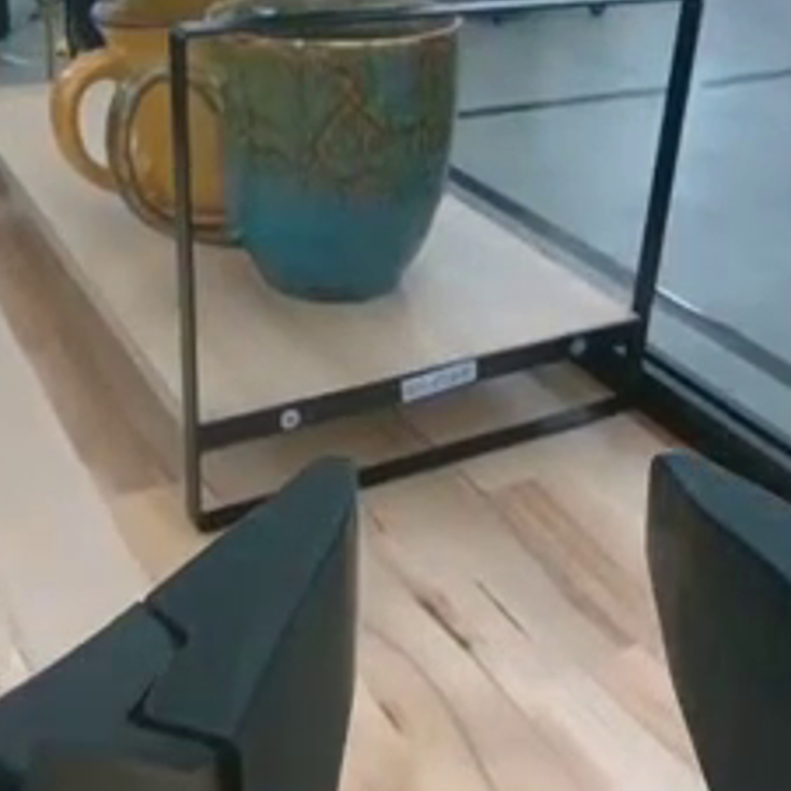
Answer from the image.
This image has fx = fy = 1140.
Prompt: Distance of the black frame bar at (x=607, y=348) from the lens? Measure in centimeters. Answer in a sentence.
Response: Relative to the camera, the black frame bar at (x=607, y=348) sits at a depth of 48.7 centimeters.

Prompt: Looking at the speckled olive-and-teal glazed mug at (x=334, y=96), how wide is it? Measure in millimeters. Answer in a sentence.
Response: Measured across, the speckled olive-and-teal glazed mug at (x=334, y=96) comes to 89 millimeters.

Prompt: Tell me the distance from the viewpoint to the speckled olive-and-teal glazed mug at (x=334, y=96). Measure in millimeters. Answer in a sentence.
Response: The camera is separated from the speckled olive-and-teal glazed mug at (x=334, y=96) by 421 millimeters.

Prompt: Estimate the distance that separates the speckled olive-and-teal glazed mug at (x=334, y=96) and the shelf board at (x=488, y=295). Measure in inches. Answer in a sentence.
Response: The speckled olive-and-teal glazed mug at (x=334, y=96) and the shelf board at (x=488, y=295) are 4.9 inches apart.

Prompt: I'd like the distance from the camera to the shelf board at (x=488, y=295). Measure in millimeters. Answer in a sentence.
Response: The estimated depth of the shelf board at (x=488, y=295) from the camera is 499 millimeters.

